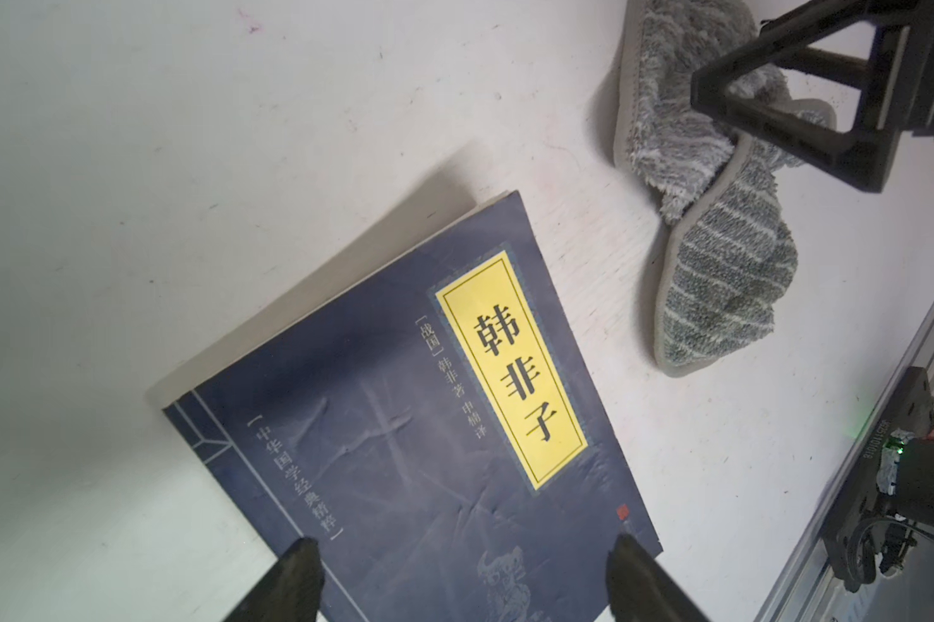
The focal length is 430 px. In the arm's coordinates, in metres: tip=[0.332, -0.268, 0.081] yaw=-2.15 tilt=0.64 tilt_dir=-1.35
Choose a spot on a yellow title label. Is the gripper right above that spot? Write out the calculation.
Yellow title label: at (514, 370)
Where the gripper would land: (388, 466)
Error right in the image ≈ 0.051 m
Error up in the image ≈ 0.028 m
Image right, in the arm's axes = (cos(yaw), sin(yaw)) = (cos(-2.15), sin(-2.15)) = (-0.547, -0.837)
Image up, in the arm's axes = (-sin(yaw), cos(yaw)) = (0.837, -0.547)
Move = error right * image right + error up * image up = 0.051 * (-0.547, -0.837) + 0.028 * (0.837, -0.547) = (-0.004, -0.058) m
New position = tip + move = (0.332, -0.268) + (-0.004, -0.058) = (0.328, -0.326) m
Length of the move = sqrt((-0.004)^2 + (-0.058)^2) = 0.058 m
Lined up (within 0.02 m)? 0.058 >= 0.02, so no
